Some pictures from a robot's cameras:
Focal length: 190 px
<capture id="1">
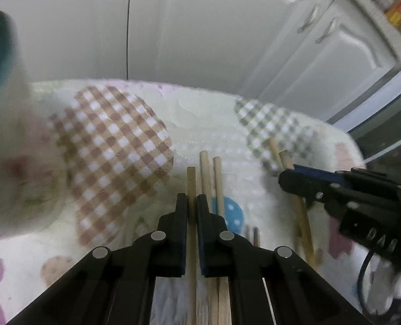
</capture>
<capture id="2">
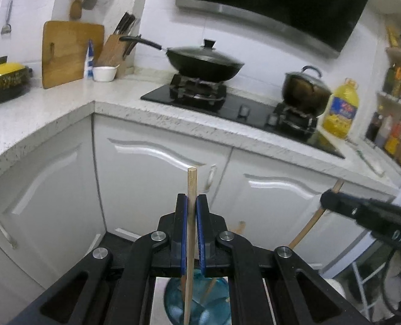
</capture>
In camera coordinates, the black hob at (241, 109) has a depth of fifty-seven centimetres.
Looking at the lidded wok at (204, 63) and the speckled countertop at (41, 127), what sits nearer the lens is the speckled countertop.
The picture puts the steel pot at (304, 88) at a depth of sixty centimetres.
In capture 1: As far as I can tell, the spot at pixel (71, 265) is ten centimetres from the camera.
